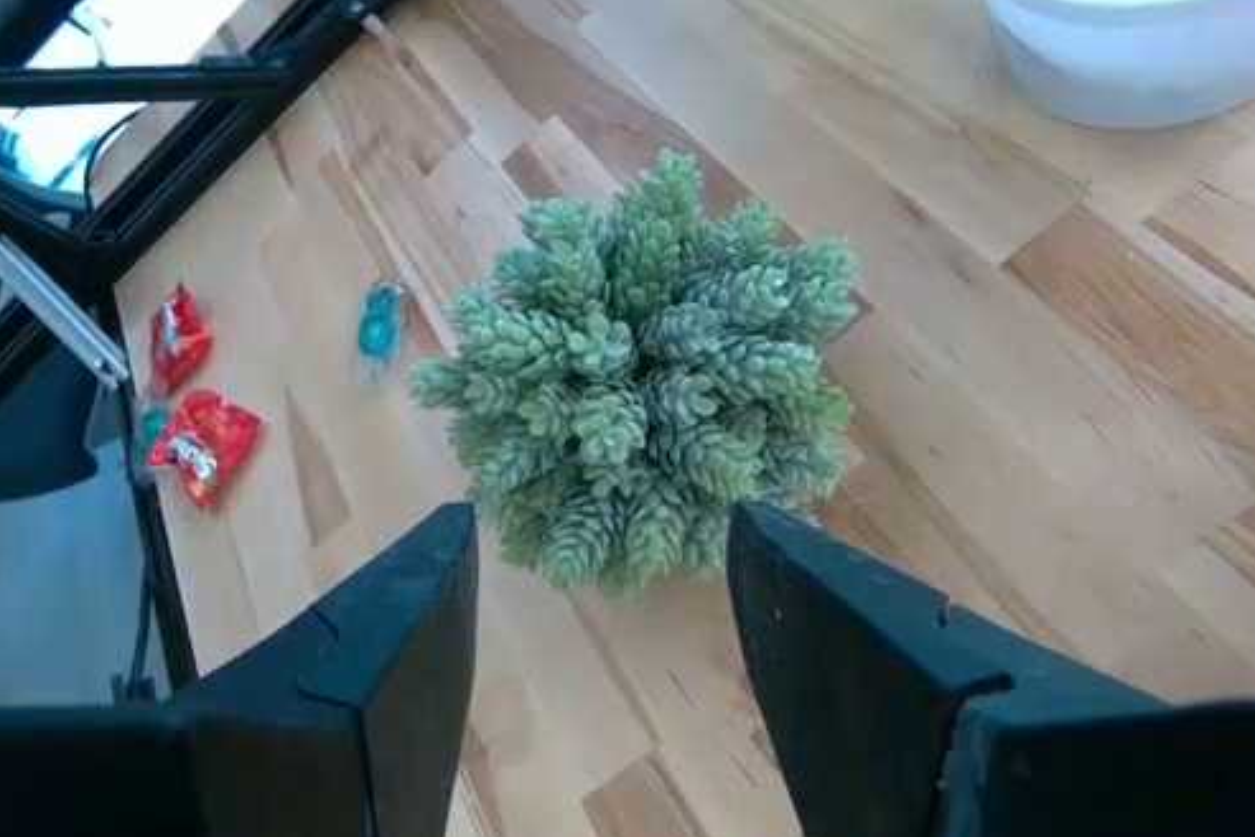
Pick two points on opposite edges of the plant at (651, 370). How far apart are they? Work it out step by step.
True size ~ 13.9 cm
Edges: (471, 472), (851, 259)
Size in the image = sqrt((851 - 471)**2 + (472 - 259)**2) = 436 px
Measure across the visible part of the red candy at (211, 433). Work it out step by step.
True size ~ 5.6 cm
Edges: (183, 477), (230, 405)
Size in the image = sqrt((230 - 183)**2 + (477 - 405)**2) = 86 px
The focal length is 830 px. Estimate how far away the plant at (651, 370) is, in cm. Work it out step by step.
Depth = focal length * true size / size in the image = 830 * 13.9 / 436 = 26.5 cm
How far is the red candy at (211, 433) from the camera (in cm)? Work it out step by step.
Depth = focal length * true size / size in the image = 830 * 5.6 / 86 = 54.0 cm
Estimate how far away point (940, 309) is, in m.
0.335
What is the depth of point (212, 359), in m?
0.579
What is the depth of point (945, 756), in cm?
6.0
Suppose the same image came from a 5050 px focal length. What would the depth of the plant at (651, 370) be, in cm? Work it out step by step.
Depth = focal length * true size / size in the image = 5050 * 13.9 / 436 = 161.0 cm
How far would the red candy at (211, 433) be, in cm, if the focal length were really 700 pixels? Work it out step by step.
Depth = focal length * true size / size in the image = 700 * 5.6 / 86 = 45.6 cm
